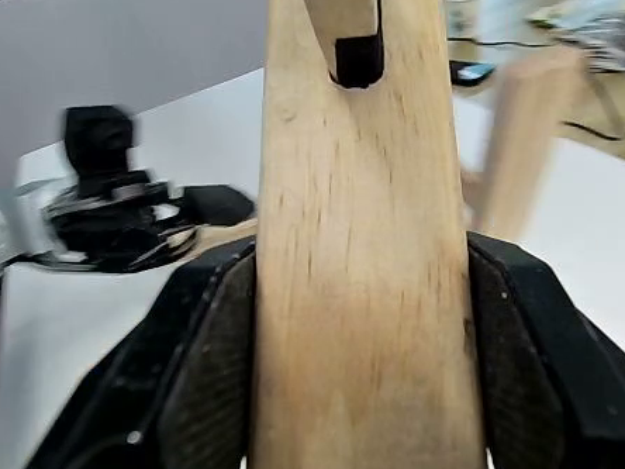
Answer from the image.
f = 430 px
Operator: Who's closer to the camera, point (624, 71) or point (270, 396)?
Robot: Point (270, 396).
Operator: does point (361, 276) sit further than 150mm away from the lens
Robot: Nope.
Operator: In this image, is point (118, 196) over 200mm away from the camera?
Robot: Yep.
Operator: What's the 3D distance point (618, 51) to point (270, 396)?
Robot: Around 857mm.
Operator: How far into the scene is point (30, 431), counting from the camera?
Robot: Around 412mm.
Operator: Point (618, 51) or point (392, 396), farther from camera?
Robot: Point (618, 51).
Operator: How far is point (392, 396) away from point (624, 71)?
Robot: Around 802mm.
